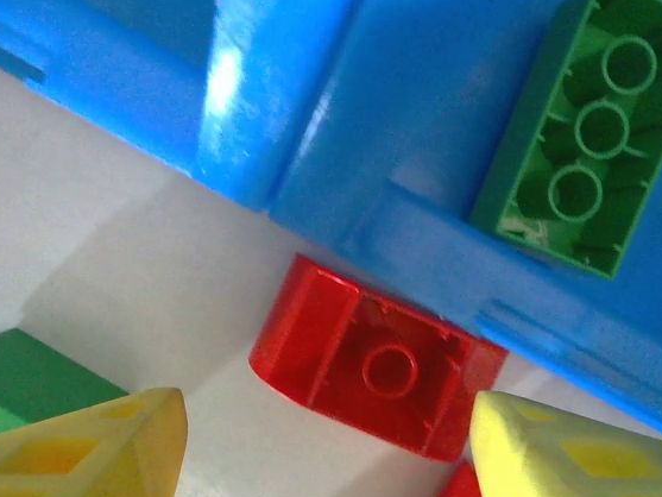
Quick one: depth of the surface at (500,95)?
Options: 8 cm | 13 cm
13 cm
Quick one: depth of the surface at (555,132)?
Options: 11 cm | 24 cm
11 cm
Quick one: depth of the surface at (38,376)?
Options: 5 cm | 1 cm | 11 cm | 2 cm
11 cm
